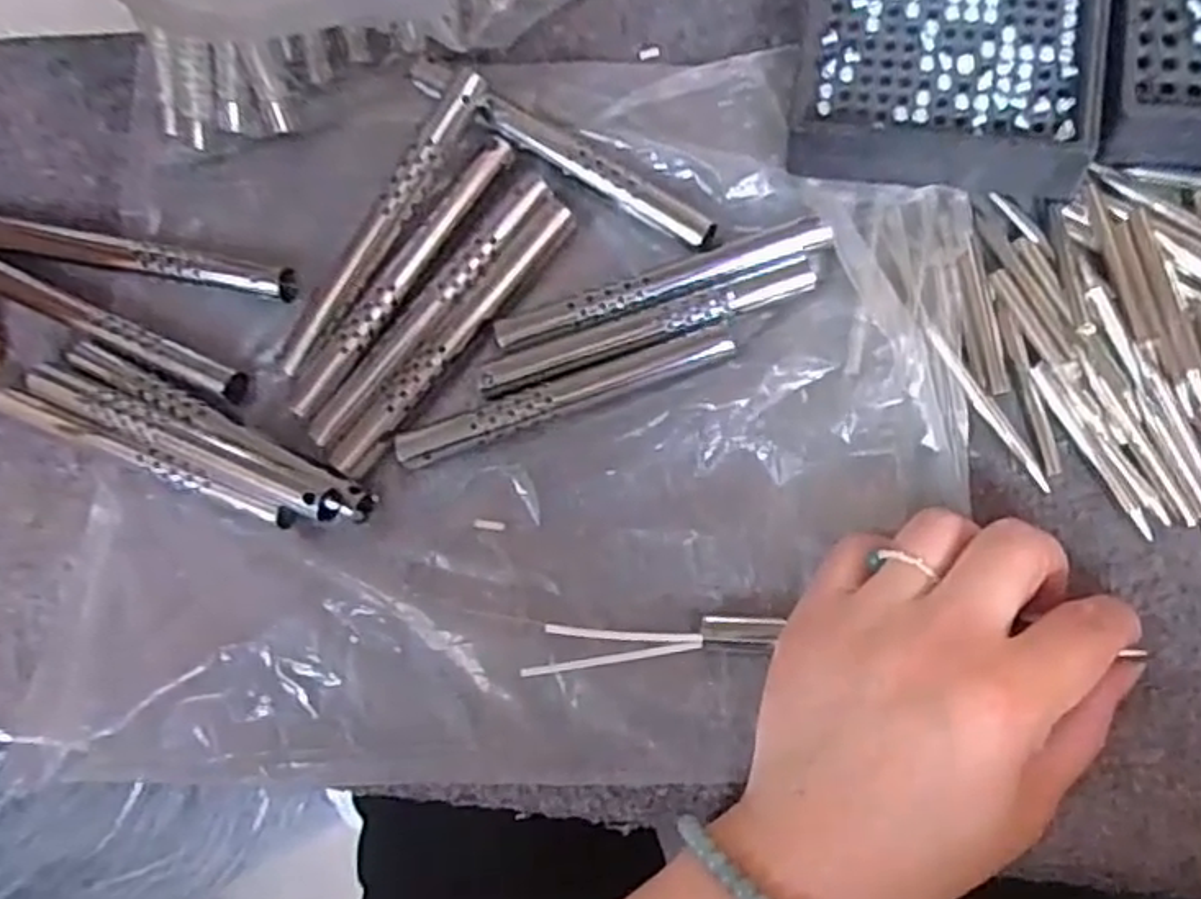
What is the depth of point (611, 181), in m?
0.292
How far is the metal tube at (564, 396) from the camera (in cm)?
29.3
